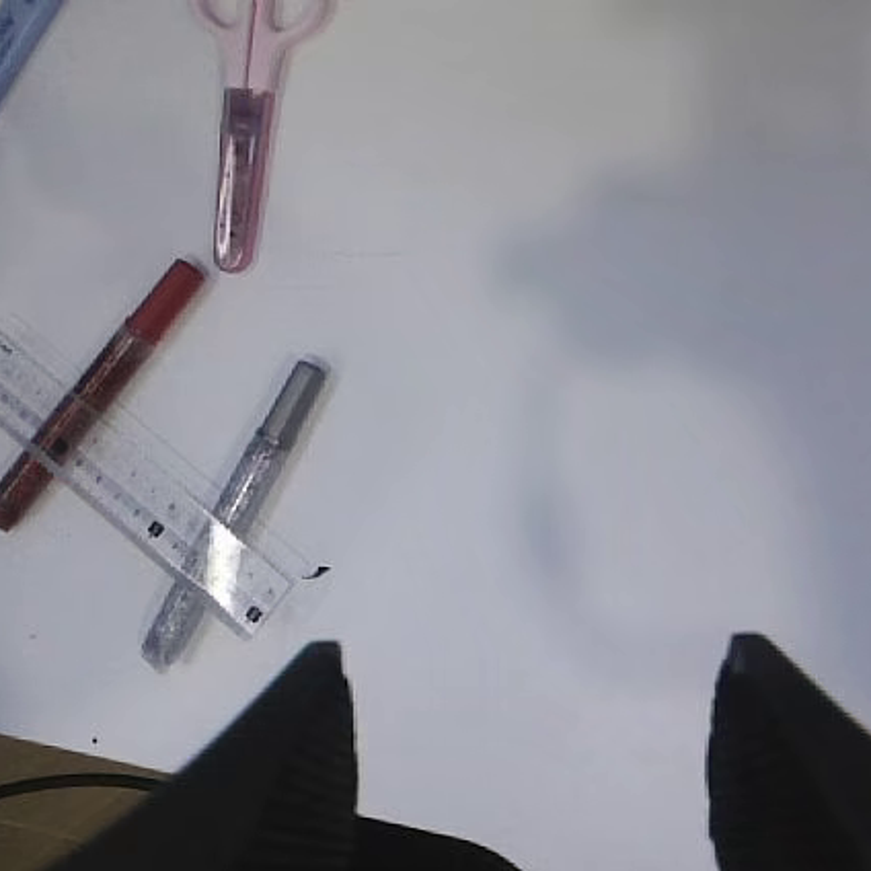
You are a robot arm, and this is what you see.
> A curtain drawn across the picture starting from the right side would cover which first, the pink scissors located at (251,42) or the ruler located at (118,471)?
the pink scissors
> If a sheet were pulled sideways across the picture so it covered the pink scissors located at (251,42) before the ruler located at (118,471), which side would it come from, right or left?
right
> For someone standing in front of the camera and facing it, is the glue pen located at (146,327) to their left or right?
right
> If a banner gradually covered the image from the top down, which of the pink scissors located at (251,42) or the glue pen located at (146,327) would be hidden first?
the pink scissors
